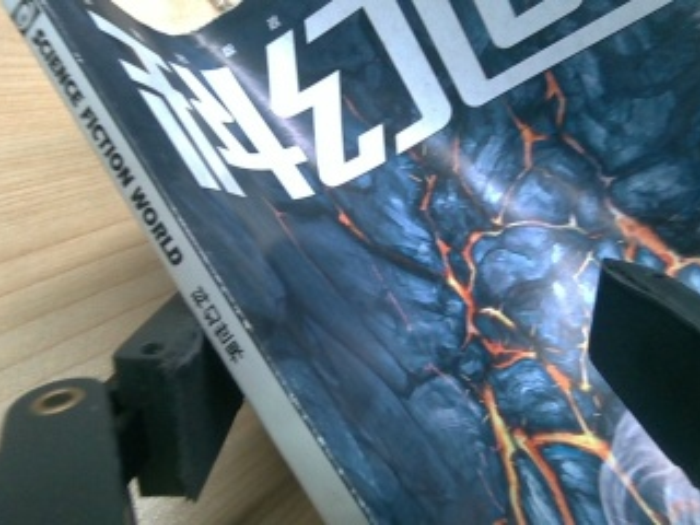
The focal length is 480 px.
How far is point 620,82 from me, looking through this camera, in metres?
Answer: 0.117 m.
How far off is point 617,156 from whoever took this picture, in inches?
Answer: 4.8 in.
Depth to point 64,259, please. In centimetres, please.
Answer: 14.5 cm.
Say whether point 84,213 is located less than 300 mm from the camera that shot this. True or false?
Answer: True.
